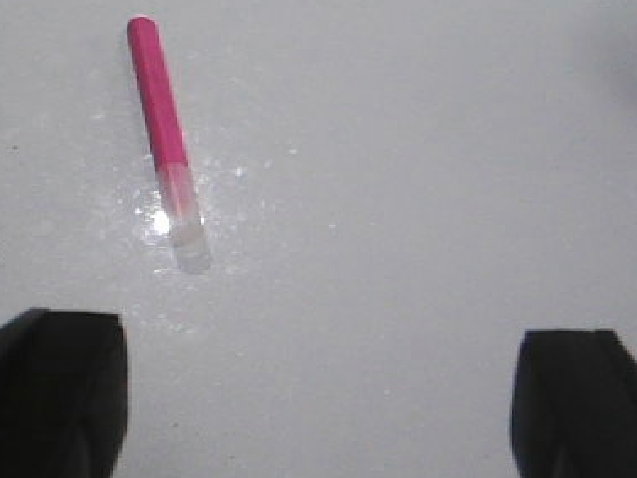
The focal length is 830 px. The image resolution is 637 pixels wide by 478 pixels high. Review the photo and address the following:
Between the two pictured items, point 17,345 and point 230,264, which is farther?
point 230,264

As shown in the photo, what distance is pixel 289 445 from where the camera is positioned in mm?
330

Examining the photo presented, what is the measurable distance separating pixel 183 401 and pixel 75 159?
0.431 ft

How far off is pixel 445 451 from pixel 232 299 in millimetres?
108

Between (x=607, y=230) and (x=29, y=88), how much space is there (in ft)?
0.939

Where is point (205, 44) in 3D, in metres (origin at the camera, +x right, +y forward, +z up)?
(-0.059, 0.426, 0.101)

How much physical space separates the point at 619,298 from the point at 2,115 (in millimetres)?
300

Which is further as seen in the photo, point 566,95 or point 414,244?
point 566,95

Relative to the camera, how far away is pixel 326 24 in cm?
43.0

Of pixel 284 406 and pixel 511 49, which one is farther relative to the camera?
pixel 511 49

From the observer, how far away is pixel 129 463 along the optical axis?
0.328 metres

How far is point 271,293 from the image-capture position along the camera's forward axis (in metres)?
0.360

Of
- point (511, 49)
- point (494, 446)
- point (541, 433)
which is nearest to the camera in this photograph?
point (541, 433)

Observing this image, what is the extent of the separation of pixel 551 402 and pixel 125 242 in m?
0.300

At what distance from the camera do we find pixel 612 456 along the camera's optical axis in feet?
0.283

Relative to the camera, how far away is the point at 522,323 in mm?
352

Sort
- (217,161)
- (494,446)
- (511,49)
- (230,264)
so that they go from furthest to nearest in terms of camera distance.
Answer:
(511,49)
(217,161)
(230,264)
(494,446)

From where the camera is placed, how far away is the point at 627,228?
371 millimetres

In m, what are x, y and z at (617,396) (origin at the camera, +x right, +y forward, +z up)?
(0.034, 0.096, -0.018)

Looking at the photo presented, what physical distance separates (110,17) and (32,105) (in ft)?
0.214

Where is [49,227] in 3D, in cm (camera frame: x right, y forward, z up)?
(-12.1, 37.7, 0.6)

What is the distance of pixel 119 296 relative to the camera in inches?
14.21

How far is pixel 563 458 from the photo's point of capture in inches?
3.57
